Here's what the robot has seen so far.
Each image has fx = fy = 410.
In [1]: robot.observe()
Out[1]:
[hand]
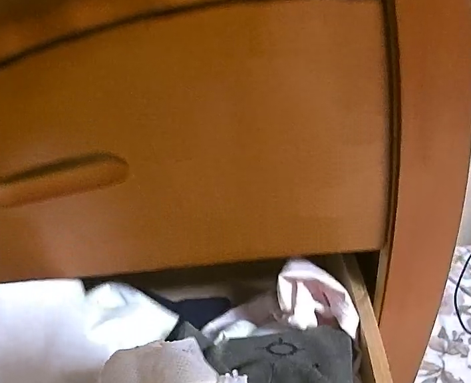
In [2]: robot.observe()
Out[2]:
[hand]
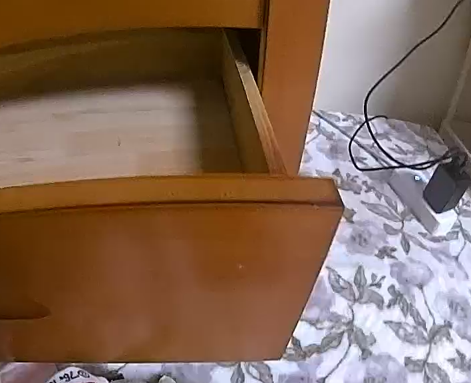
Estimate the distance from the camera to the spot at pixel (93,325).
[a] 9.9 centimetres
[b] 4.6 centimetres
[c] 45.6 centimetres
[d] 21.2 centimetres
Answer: d
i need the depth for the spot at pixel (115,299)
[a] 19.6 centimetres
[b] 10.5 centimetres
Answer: a
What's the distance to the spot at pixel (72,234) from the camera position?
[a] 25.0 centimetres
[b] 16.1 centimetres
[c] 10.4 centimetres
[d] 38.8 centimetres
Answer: b
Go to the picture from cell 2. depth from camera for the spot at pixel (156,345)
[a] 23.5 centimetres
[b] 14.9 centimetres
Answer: a
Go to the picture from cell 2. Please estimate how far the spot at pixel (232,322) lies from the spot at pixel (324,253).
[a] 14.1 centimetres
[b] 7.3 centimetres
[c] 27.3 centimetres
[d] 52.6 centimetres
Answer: b
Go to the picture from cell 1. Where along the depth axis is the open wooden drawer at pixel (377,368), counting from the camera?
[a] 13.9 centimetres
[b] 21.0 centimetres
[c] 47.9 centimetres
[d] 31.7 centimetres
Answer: b
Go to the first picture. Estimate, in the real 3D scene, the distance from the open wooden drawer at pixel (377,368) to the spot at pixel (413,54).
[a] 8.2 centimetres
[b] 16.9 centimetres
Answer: b
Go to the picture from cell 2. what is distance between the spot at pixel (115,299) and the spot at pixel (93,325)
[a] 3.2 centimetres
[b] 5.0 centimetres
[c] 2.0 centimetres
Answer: a
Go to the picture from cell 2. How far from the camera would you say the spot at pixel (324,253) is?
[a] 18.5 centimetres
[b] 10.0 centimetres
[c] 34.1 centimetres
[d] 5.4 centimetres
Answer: a
